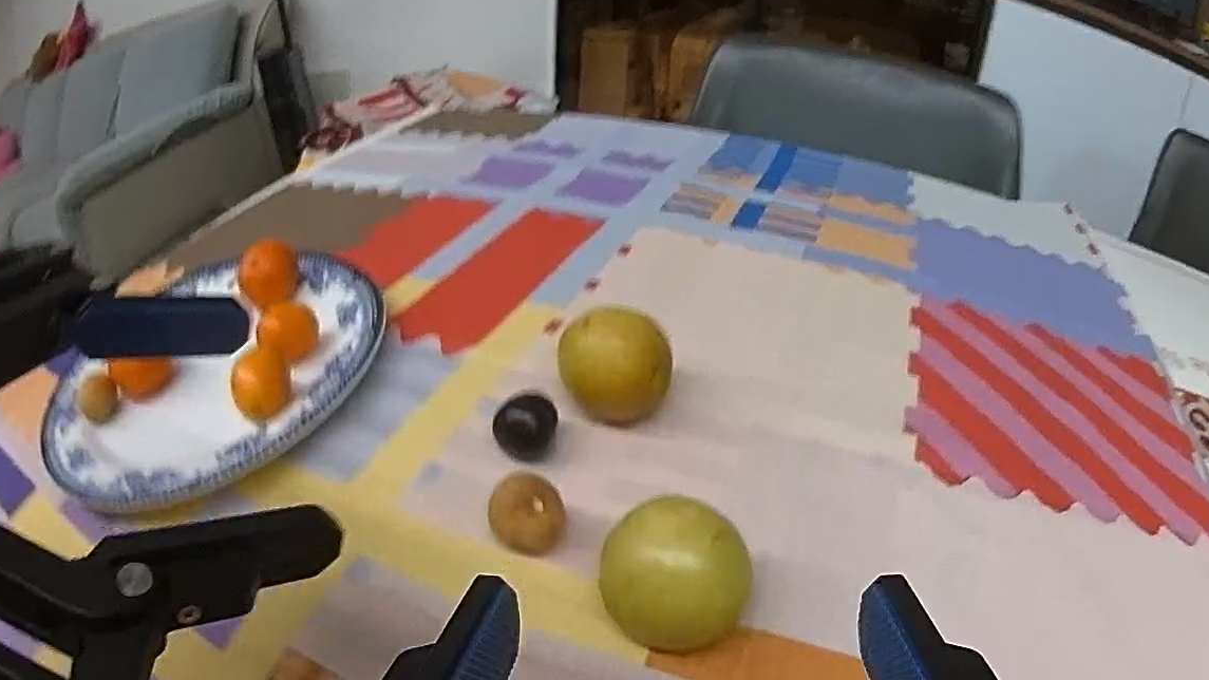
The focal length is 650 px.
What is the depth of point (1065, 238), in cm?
52.9
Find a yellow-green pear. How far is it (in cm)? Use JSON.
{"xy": [675, 573], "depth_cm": 18.3}
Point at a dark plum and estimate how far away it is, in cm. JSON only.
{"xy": [525, 423], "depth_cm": 25.1}
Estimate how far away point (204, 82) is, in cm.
149.9
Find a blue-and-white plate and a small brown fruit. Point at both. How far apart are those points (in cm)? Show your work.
Blue-and-white plate: pixel (150, 487), depth ≈ 20.7 cm
Small brown fruit: pixel (525, 513), depth ≈ 21.4 cm
Difference across the image ≈ 17.6 cm
Depth difference = 21.4 - 20.7 = 0.7 cm
Distance = √(difference across the image² + depth difference²) = √(17.6² + 0.7²) = 17.6 cm
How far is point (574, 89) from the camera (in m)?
1.293
